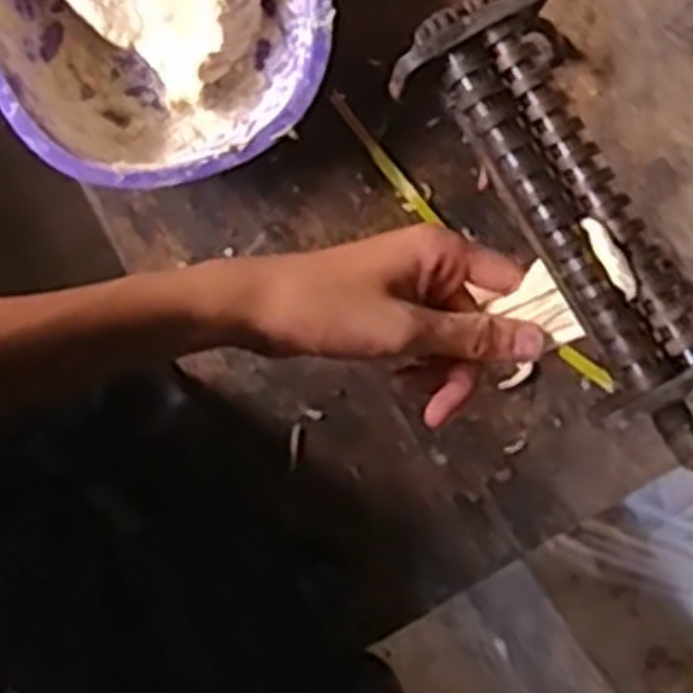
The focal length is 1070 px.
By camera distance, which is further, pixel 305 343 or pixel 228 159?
pixel 228 159

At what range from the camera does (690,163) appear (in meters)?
0.684

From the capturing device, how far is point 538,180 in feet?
1.431

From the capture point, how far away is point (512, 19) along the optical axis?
433 millimetres

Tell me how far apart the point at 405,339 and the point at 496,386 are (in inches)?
8.80

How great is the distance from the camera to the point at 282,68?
2.191ft

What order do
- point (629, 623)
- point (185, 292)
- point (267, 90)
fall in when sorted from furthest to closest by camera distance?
point (629, 623) > point (267, 90) > point (185, 292)

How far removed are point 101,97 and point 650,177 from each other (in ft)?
1.175

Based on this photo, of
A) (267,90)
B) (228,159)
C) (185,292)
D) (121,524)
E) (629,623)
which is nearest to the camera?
(185,292)

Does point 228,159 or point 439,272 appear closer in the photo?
point 439,272

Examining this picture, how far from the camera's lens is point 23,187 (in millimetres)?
1444

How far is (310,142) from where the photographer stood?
27.05 inches

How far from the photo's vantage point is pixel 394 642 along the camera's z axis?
1.463m

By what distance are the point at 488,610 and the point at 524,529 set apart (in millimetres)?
654

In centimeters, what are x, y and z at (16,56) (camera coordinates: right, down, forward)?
(-20.6, -18.1, 64.2)

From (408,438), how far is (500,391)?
0.064 m

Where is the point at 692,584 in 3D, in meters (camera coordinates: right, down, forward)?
(0.468, 0.320, 1.524)

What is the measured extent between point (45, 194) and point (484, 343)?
1105 millimetres

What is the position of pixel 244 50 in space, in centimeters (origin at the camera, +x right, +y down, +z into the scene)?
(-6.6, -19.1, 67.3)

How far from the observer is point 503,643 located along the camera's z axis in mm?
1303

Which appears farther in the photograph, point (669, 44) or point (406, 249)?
point (669, 44)

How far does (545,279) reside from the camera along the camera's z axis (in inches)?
18.56

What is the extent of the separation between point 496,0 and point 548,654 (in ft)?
3.348
